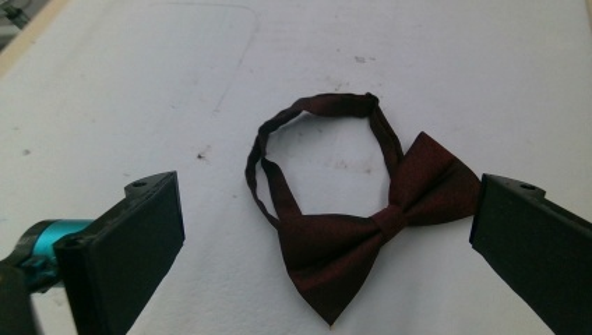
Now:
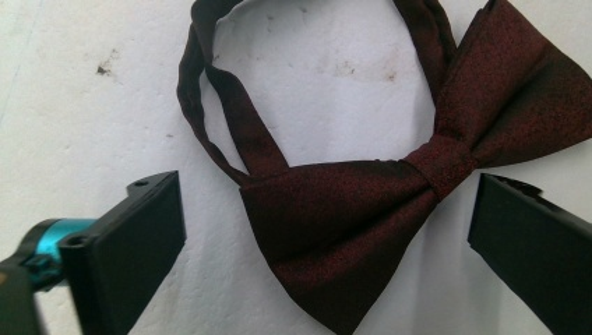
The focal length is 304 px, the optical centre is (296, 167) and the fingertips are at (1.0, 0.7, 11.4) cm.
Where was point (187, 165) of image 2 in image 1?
[243, 214]
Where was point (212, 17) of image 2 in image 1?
[267, 132]
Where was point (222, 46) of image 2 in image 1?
[271, 148]
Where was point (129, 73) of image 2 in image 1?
[215, 159]
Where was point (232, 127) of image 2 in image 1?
[272, 194]
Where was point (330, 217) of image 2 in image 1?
[324, 243]
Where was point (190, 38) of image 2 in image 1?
[256, 142]
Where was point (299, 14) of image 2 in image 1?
[317, 133]
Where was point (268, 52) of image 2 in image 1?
[297, 153]
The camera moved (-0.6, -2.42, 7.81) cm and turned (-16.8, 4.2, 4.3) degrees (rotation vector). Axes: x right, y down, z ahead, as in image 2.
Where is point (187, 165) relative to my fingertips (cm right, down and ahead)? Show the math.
Same point in image 1: (243, 214)
Lens distortion: small
Without the rotation = (243, 214) rotated by (16.8, -4.2, -4.3) degrees = (220, 129)
Shift in y = 129 - 165 = -36 px
Pixels from centre = 129 - 167 = -38 px
Depth = (focal length · move down - pixels from centre · move ahead) / shift = (304 · (-2.42) - (-38) · 7.81) / (-36) = (-735.68 - (-296.78)) / (-36) = -438.9 / (-36) = 12.2 cm
Right of the camera = (x - centre x) · depth / focal length = (187 - 296) · 12.2 / 304 = -4.4 cm
Down from the camera = (y - centre y) · depth / focal length = (165 - 167) · 12.2 / 304 = -0.1 cm
Offset = (right, down, depth) - fingertips = (-4.4, -0.1, 12.2) - (1.0, 0.7, 11.4) = (-5.4, -0.8, 0.8) cm
Would closing now pinch that exact spot? no
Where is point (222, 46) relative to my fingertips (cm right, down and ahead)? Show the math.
Same point in image 1: (271, 148)
Lens distortion: small
Without the rotation = (271, 148) rotated by (16.8, -4.2, -4.3) degrees = (241, 57)
Shift in x = 241 - 222 = 19 px
Pixels from centre = 241 - 296 = -55 px
Depth = (focal length · move right - pixels from centre · move ahead) / shift = (304 · (-0.6) - (-55) · 7.81) / 19 = (-182.4 - (-429.55)) / 19 = 247.15 / 19 = 13.0 cm
Right of the camera = (x - centre x) · depth / focal length = (222 - 296) · 13.0 / 304 = -3.2 cm
Down from the camera = (y - centre y) · depth / focal length = (46 - 167) · 13.0 / 304 = -5.2 cm
Offset = (right, down, depth) - fingertips = (-3.2, -5.2, 13.0) - (1.0, 0.7, 11.4) = (-4.2, -5.9, 1.6) cm
Would closing now pinch that exact spot? no
